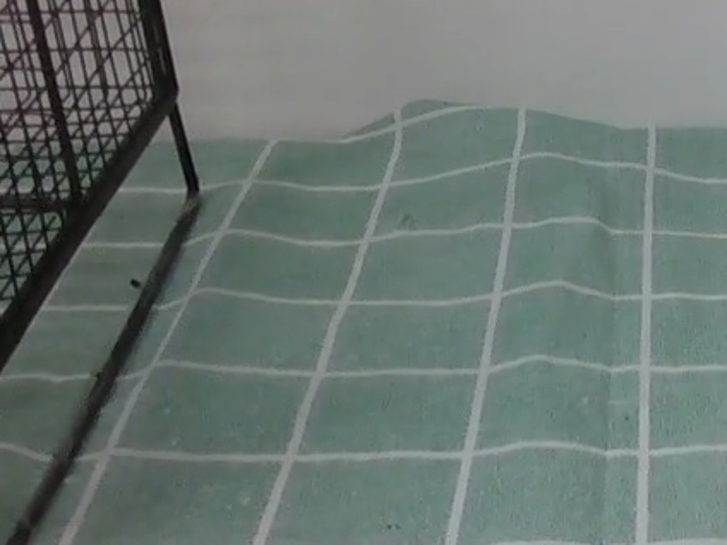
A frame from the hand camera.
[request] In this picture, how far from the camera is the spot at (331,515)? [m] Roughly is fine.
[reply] 0.41
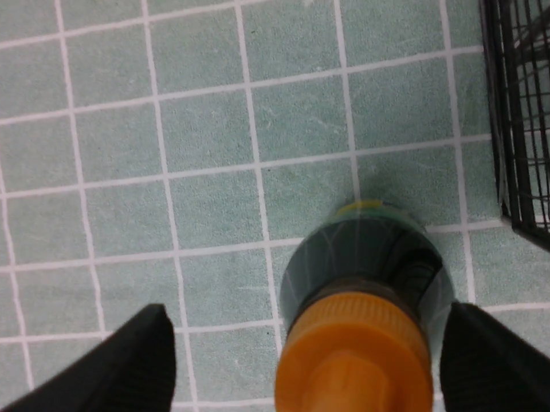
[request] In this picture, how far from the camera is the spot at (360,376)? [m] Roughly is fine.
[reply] 0.09
